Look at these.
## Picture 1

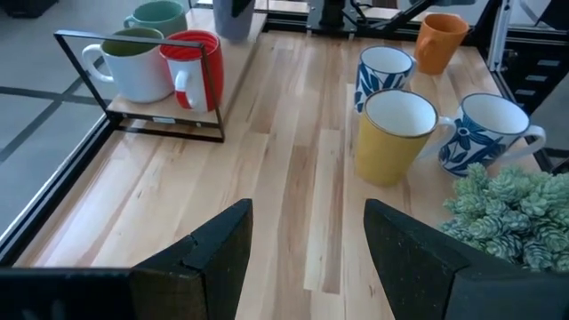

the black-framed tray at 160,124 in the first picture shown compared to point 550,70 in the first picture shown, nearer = black-framed tray at 160,124 in the first picture shown
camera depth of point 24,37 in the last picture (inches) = 93.3
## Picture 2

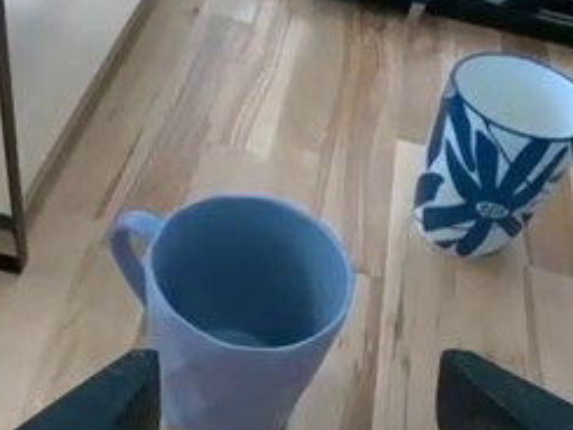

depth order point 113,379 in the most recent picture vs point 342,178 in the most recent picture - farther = point 342,178 in the most recent picture
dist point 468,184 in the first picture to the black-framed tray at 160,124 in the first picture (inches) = 19.1
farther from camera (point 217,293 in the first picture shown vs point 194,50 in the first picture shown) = point 194,50 in the first picture shown
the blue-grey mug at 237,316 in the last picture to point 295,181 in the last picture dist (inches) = 5.9
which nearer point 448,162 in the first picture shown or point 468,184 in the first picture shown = point 468,184 in the first picture shown
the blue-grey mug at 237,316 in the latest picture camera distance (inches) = 15.4
